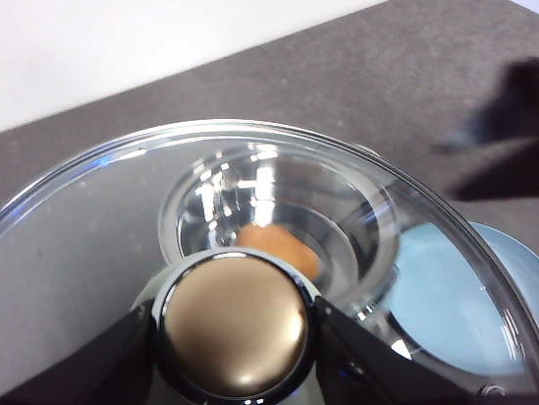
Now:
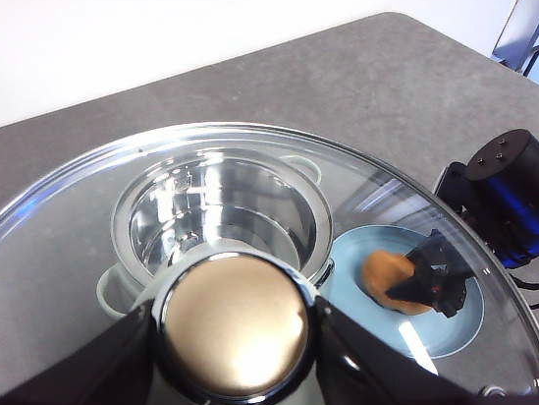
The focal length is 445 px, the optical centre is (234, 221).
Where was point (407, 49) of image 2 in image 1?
[475, 22]
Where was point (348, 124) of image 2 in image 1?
[408, 107]
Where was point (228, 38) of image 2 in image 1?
[276, 16]
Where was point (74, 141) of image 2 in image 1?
[118, 130]
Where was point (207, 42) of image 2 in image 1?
[254, 21]
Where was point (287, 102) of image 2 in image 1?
[340, 85]
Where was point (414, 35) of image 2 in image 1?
[482, 6]
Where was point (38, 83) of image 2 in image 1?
[82, 70]
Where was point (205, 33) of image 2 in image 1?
[252, 12]
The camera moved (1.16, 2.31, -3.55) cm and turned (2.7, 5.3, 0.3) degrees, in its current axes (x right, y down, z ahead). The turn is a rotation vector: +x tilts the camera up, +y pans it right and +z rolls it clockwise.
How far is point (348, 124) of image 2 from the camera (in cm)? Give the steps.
Same point in image 1: (408, 107)
Lens distortion: small
With the camera's turn undone = (408, 107) rotated by (-2.7, -5.3, -0.3) degrees = (360, 131)
Shift in x = 360 - 348 = 12 px
Pixels from centre = 360 - 234 = 126 px
Depth = (focal length × move right - pixels from centre × move ahead) / shift = (445 × 1.16 - 126 × (-3.55)) / 12 = (516.2 - (-447.3)) / 12 = 963.5 / 12 = 80.3 cm
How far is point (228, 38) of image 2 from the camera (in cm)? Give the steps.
Same point in image 1: (276, 16)
Lens distortion: small
With the camera's turn undone = (276, 16) rotated by (-2.7, -5.3, -0.3) degrees = (233, 42)
Shift in x = 233 - 228 = 5 px, too small to triangulate
Estimated depth ≈ 94.0 cm
